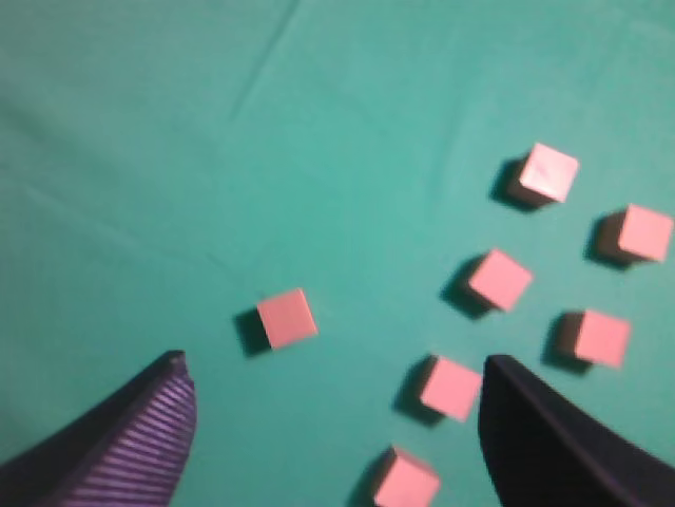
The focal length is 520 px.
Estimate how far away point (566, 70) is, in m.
0.394
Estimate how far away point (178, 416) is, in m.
0.107
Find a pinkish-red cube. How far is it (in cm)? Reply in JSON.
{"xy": [596, 337], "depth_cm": 32.9}
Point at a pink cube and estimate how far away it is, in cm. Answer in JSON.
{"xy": [287, 317], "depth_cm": 32.1}
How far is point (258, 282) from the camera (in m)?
0.350
